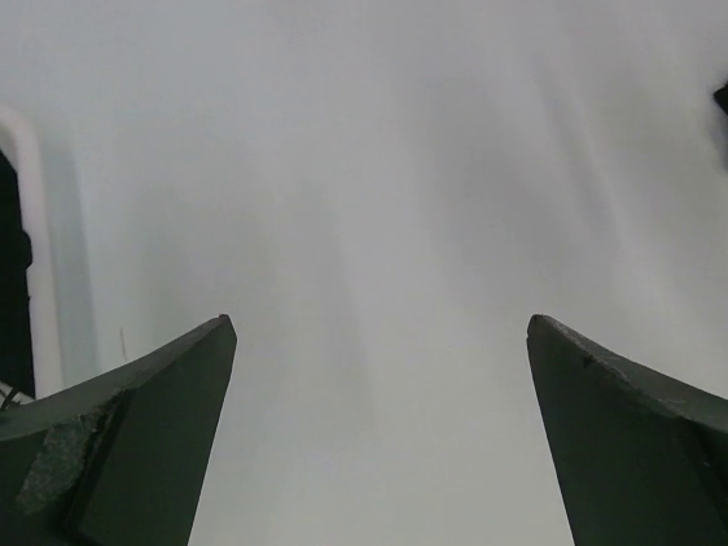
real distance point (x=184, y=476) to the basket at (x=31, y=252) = 10.3 in
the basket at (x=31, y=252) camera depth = 12.4 in
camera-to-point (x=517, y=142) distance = 20.0 in
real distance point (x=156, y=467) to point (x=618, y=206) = 20.2 in
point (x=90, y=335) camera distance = 16.0 in
